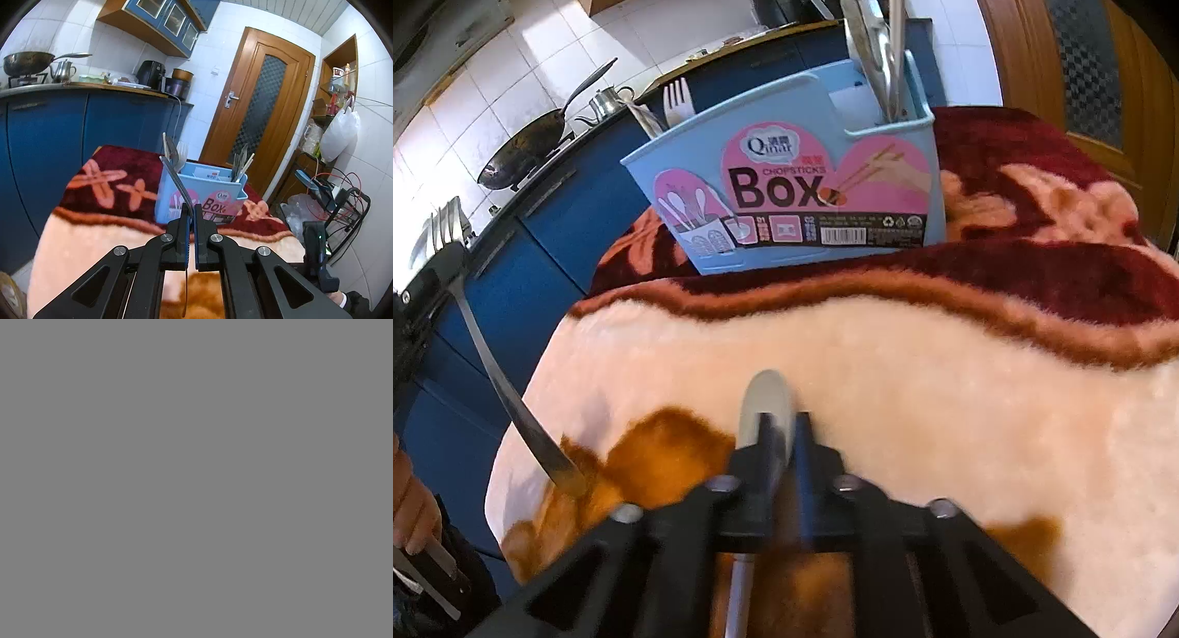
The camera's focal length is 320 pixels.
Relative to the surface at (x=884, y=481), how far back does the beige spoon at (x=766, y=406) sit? 1.1 inches
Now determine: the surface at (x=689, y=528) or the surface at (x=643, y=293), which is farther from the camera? the surface at (x=643, y=293)
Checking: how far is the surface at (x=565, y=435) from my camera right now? 7.2 inches
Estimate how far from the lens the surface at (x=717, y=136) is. 5.7 inches
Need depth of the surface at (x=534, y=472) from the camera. 6.7 inches
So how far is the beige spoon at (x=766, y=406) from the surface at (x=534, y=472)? 8.5 inches
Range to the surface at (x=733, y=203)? 7.0 inches
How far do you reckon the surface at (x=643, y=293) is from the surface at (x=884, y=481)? 9.4 inches
